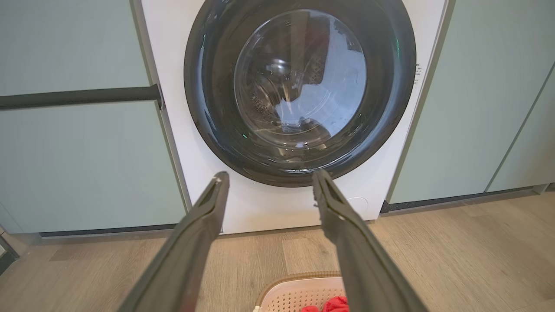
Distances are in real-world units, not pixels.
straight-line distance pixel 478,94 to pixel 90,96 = 0.960 m
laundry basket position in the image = 299,277
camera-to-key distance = not in view
